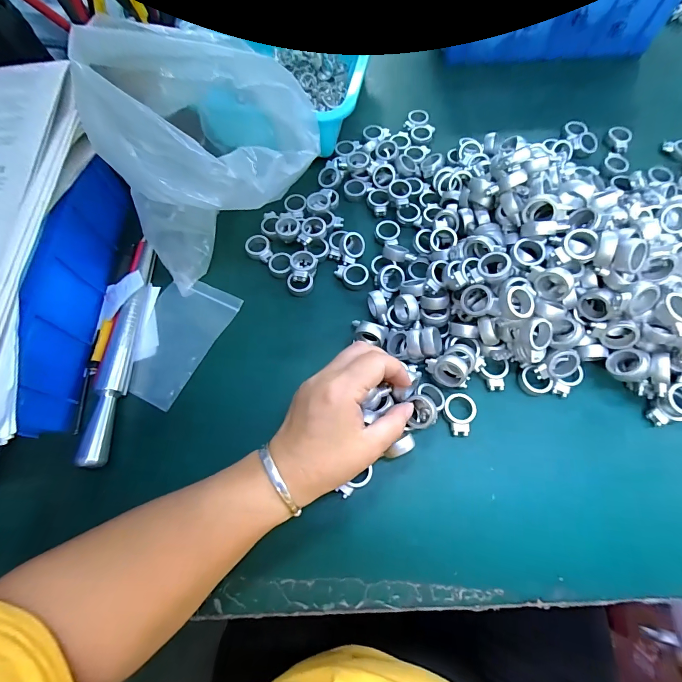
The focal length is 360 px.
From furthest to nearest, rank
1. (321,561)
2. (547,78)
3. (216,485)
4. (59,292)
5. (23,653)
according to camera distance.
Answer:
(547,78) > (59,292) > (321,561) > (216,485) > (23,653)

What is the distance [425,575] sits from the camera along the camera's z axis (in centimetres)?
25.9

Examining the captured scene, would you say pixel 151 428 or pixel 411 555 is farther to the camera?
pixel 151 428

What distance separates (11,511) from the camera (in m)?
0.30

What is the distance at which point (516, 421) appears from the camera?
0.30 m

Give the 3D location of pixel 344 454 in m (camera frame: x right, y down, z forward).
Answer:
(0.002, 0.075, 0.235)

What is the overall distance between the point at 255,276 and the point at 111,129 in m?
0.16

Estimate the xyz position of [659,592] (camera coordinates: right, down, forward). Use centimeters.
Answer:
(22.4, 17.7, 25.0)

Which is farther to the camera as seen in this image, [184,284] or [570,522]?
[184,284]

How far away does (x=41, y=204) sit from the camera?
25.8 centimetres

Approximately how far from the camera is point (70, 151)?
279 mm

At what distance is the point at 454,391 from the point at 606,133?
38.8 centimetres

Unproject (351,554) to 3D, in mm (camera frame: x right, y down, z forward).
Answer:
(8, 159, 265)

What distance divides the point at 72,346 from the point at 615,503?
0.46 m

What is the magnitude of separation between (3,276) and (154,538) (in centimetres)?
19.9

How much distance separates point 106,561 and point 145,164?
0.26 m

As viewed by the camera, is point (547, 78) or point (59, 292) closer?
point (59, 292)

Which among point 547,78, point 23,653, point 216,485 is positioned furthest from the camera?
point 547,78

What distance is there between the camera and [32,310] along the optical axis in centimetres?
26.5

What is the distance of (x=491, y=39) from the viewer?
0.47 meters

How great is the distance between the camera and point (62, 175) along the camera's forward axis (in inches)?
10.83

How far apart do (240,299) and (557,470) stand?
0.32 metres

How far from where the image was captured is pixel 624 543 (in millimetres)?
263
